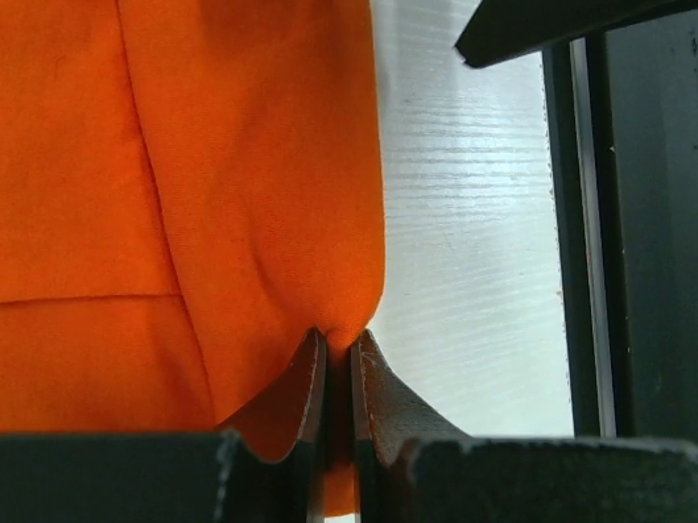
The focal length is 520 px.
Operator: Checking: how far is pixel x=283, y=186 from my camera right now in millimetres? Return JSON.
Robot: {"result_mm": 146}
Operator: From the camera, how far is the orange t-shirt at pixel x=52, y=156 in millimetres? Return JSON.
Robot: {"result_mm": 145}
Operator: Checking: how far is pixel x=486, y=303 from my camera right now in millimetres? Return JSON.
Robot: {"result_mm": 218}
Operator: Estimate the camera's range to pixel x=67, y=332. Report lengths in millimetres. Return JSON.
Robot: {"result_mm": 145}
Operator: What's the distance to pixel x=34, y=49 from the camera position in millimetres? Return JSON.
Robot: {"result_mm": 144}
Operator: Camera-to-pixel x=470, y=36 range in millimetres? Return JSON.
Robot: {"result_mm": 188}
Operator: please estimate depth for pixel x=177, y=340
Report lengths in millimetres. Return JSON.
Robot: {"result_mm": 156}
